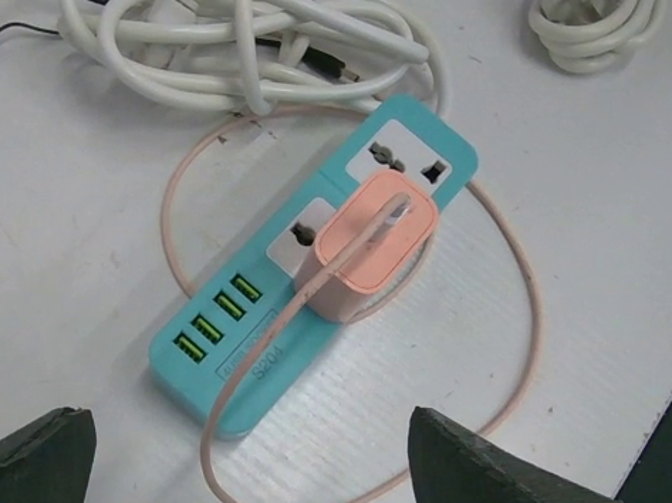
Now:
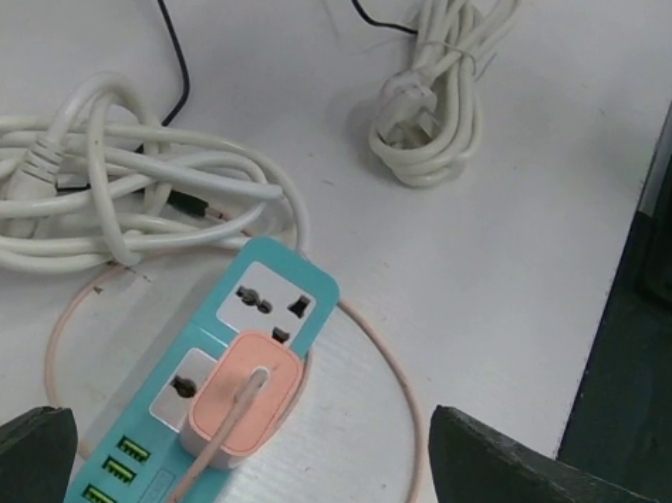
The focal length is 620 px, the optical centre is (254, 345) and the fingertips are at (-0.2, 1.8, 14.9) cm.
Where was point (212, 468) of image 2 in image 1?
[322, 318]
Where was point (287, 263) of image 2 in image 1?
[426, 125]
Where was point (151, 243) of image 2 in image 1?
[286, 92]
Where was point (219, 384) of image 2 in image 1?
[348, 219]
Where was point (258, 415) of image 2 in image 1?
[385, 256]
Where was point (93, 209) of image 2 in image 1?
[233, 44]
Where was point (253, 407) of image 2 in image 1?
[381, 247]
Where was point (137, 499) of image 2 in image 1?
[243, 336]
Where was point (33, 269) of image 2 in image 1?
[166, 99]
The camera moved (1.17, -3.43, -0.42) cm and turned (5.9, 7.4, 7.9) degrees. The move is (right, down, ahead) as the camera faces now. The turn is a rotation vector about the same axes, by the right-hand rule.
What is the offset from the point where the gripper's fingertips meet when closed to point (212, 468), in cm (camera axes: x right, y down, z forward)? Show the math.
Same point in image 1: (322, 318)
Lens distortion: small
Corrected for the turn = (322, 318) rotated by (-5.9, -7.4, -7.9) degrees = (242, 378)
Shift in y = 378 − 468 = -90 px
Pixels from centre = 378 − 345 = 33 px
Depth = (focal length × move down − pixels from centre × move ahead) / shift = (620 × (-3.43) − 33 × (-0.42)) / (-90) = (-2126.6 − (-13.86)) / (-90) = -2112.74 / (-90) = 23.5 cm
Right of the camera = (x − centre x) × depth / focal length = (212 − 254) × 23.5 / 620 = -1.6 cm
Down from the camera = (y − centre y) × depth / focal length = (468 − 345) × 23.5 / 620 = 4.7 cm
Offset = (right, down, depth) − fingertips = (-1.6, 4.7, 23.5) − (-0.2, 1.8, 14.9) = (-1.4, 2.9, 8.6) cm
Would the fingertips close on that exact spot? no
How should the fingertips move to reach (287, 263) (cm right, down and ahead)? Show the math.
Same point in image 1: (426, 125)
Lens distortion: small
Corrected for the turn = (426, 125) rotated by (-5.9, -7.4, -7.9) degrees = (313, 184)
Shift in y = 184 − 263 = -79 px
Pixels from centre = 184 − 345 = -161 px
Depth = (focal length × move down − pixels from centre × move ahead) / shift = (620 × (-3.43) − (-161) × (-0.42)) / (-79) = (-2126.6 − 67.62) / (-79) = -2194.22 / (-79) = 27.8 cm
Right of the camera = (x − centre x) × depth / focal length = (287 − 254) × 27.8 / 620 = 1.5 cm
Down from the camera = (y − centre y) × depth / focal length = (263 − 345) × 27.8 / 620 = -3.7 cm
Offset = (right, down, depth) − fingertips = (1.5, -3.7, 27.8) − (-0.2, 1.8, 14.9) = (1.7, -5.5, 12.9) cm
Would the fingertips close on that exact spot? no
